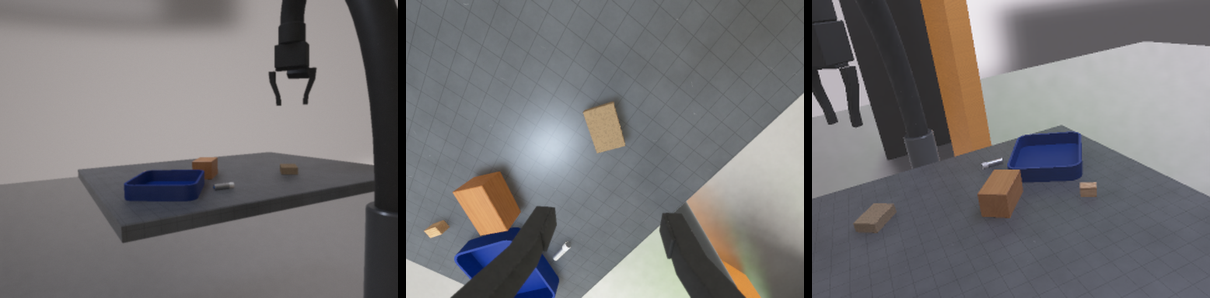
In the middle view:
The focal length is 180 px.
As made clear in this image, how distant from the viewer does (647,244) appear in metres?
1.32

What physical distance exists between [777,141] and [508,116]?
1313 mm

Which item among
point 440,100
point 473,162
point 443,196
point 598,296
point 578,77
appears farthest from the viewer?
point 598,296

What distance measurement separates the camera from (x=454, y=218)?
0.38 meters

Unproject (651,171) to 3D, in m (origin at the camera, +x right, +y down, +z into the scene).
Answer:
(0.081, 0.039, 0.317)

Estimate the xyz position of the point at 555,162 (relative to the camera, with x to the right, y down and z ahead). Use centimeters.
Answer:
(-8.7, 2.4, 32.0)

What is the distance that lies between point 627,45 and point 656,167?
0.20 m

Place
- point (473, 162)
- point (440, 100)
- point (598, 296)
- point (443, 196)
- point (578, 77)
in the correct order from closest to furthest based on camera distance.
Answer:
point (578, 77) → point (440, 100) → point (473, 162) → point (443, 196) → point (598, 296)

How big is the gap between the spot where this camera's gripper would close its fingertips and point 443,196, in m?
0.41

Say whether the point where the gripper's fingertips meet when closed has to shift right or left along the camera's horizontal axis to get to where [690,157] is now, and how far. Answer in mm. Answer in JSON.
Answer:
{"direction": "right", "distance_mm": 141}

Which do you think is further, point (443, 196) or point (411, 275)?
point (411, 275)

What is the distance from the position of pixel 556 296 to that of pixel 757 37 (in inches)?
25.56

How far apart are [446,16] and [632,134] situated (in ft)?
1.01

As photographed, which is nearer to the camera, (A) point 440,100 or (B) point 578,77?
(B) point 578,77

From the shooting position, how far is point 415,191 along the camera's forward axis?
0.36 metres

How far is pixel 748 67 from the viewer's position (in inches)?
9.95

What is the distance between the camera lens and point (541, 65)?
265 millimetres

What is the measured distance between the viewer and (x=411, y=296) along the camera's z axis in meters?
1.69

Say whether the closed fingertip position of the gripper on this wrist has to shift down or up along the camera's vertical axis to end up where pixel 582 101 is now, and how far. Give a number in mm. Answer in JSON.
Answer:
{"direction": "up", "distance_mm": 116}

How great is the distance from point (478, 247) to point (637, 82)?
1.406 ft

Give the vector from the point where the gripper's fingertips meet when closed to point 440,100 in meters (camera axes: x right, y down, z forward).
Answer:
(-0.265, -0.120, 0.180)

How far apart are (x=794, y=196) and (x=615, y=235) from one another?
54.08 inches

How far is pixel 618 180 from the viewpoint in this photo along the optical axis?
0.33 meters

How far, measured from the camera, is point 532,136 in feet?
1.00

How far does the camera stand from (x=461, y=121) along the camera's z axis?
0.30 m

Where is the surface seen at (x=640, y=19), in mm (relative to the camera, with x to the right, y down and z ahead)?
(48, -170, 239)
